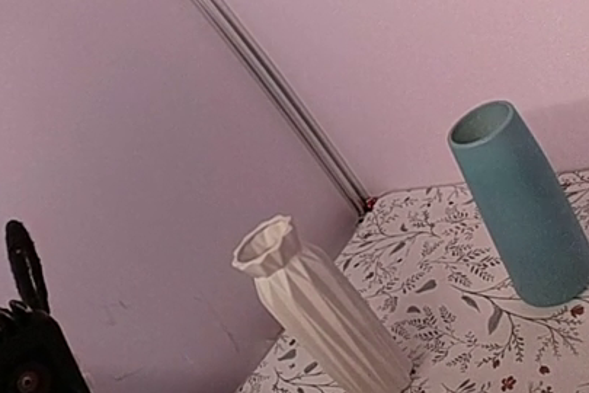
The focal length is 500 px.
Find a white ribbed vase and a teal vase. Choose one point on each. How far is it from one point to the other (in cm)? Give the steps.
White ribbed vase: at (301, 286), depth: about 45.2 cm
Teal vase: at (518, 192), depth: about 40.1 cm
Offset in the image plane: about 21.0 cm
Depth offset = 45.2 - 40.1 = 5.1 cm
Straight-line distance = sqrt(offset in the image plane^2 + depth offset^2) = sqrt(21.0^2 + 5.1^2) = 21.6 cm
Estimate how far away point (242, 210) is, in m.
0.82
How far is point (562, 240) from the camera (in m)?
0.42
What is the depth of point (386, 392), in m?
0.50
